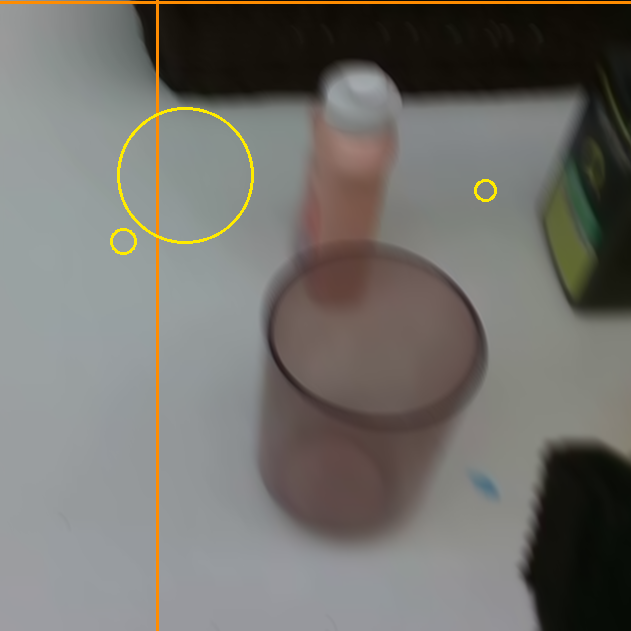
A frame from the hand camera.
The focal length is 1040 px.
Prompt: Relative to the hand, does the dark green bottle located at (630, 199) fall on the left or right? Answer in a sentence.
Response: To center on the dark green bottle located at (630, 199), the arm must translate right.

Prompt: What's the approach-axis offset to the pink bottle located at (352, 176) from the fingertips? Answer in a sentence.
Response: The axial distance from the jaws to the pink bottle located at (352, 176) is 272mm.

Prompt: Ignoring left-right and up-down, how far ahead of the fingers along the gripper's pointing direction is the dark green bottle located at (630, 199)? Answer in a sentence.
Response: The approach depth from the fingertips to the dark green bottle located at (630, 199) is about 271mm.

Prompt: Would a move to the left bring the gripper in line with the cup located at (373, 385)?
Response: No.

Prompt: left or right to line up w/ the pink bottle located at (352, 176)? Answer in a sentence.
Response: Aligning the TCP with the pink bottle located at (352, 176) requires a shift to the right.

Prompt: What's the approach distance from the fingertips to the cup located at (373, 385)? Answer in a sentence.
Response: Along the gripper's pointing direction, the cup located at (373, 385) lies ahead of the fingertips by 224mm.

